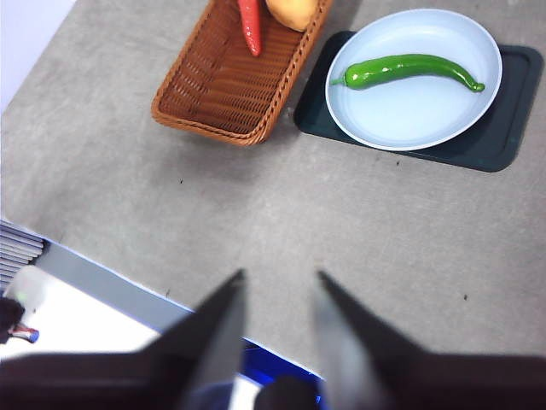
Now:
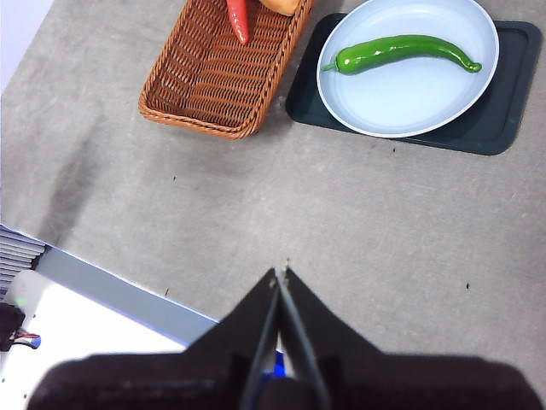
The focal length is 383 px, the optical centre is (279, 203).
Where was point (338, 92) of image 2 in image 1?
[345, 106]
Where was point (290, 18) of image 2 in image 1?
[302, 33]
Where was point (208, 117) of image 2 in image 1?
[218, 123]
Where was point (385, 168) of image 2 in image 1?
[388, 180]
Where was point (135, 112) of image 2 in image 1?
[146, 116]
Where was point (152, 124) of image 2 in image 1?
[162, 128]
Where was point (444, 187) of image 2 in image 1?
[445, 201]
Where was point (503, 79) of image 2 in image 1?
[505, 100]
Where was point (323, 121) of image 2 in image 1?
[330, 133]
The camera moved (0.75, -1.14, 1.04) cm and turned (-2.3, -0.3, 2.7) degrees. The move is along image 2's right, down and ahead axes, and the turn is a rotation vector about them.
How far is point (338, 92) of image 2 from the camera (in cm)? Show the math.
Match in image 1: (345, 106)
Lens distortion: small
Corrected for the turn = (345, 106) rotated by (2.3, 0.3, -2.7) degrees = (343, 86)
Shift in y = 86 - 92 = -6 px, too small to triangulate
Depth by eye ≈ 48.3 cm
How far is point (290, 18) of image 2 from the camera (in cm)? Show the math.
Match in image 1: (302, 33)
Lens distortion: small
Corrected for the turn = (302, 33) rotated by (2.3, 0.3, -2.7) degrees = (296, 13)
Shift in x = 296 - 290 = 6 px, too small to triangulate
Depth by eye ≈ 54.9 cm
